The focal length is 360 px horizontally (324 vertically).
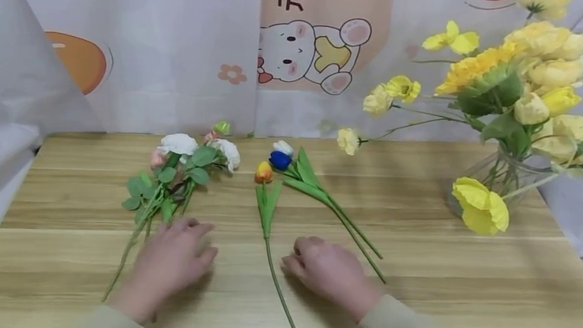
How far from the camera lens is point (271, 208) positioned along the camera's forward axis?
0.639 m

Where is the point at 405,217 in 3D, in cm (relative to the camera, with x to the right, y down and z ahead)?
(20.8, 10.8, 67.6)

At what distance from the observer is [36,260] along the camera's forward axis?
54.5 centimetres

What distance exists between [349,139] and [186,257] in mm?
338

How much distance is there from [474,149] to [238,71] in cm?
57.0

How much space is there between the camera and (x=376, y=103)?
55.4cm

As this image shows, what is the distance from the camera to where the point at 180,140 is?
24.82 inches

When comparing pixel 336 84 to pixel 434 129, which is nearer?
pixel 336 84

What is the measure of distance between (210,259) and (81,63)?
39.5cm

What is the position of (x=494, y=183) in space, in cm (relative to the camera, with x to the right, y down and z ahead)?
(35.7, 3.8, 66.4)

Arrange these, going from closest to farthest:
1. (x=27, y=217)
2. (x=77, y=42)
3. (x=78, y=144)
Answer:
(x=77, y=42)
(x=27, y=217)
(x=78, y=144)

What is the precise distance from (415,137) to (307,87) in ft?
0.933

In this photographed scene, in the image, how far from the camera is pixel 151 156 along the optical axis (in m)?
0.698

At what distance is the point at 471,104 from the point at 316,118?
1.032 feet

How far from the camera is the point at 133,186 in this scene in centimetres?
64.8

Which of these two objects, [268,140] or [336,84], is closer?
[336,84]

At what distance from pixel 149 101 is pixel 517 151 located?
0.632 m

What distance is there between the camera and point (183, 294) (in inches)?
21.40

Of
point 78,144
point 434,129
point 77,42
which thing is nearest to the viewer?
point 77,42

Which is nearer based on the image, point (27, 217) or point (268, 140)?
point (27, 217)

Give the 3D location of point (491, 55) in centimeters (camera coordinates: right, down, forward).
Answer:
(22.1, -13.4, 41.5)

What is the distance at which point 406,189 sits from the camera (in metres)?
0.721

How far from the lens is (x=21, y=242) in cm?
56.4
